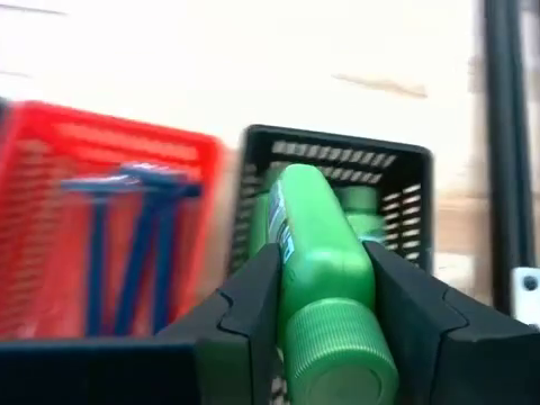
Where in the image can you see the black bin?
[334, 180]

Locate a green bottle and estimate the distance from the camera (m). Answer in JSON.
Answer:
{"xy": [324, 270], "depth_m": 0.082}

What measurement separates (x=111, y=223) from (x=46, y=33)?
0.154m

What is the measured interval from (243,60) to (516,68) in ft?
0.698

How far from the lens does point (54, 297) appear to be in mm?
235

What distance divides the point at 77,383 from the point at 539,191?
321 mm

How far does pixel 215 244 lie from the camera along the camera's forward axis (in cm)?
24.9

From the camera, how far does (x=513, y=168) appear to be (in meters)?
0.255

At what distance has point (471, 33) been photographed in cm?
29.5

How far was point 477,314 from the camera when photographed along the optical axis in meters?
0.063

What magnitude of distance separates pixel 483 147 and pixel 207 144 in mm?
211

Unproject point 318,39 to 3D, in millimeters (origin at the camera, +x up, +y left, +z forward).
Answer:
(129, -39, 287)

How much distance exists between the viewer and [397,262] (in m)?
0.089

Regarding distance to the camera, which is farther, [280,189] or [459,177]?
[459,177]

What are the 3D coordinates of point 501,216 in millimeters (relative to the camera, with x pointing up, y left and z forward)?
(-10, -165, 251)

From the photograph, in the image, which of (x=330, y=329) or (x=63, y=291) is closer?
(x=330, y=329)

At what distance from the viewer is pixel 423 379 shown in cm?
7.1

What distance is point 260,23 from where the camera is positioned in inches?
11.33

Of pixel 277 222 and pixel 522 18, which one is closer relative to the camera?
pixel 277 222
